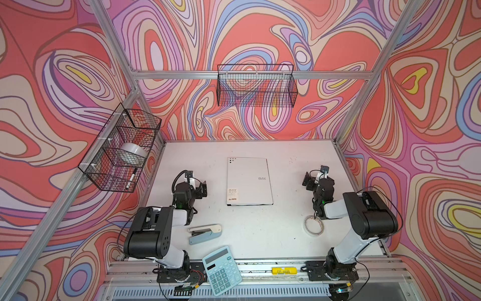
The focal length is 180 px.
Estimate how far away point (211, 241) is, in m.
0.827
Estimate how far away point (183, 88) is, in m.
0.994
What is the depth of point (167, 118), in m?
1.130
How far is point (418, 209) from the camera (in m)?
0.699
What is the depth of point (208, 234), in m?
0.815
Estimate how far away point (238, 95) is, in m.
1.044
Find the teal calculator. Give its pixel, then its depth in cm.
(223, 273), 72.6 cm
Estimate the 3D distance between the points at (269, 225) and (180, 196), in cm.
44.2
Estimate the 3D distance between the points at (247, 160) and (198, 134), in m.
0.387
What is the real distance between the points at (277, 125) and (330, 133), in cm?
38.0
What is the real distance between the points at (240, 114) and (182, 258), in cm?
81.9
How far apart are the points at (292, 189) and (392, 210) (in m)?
0.442
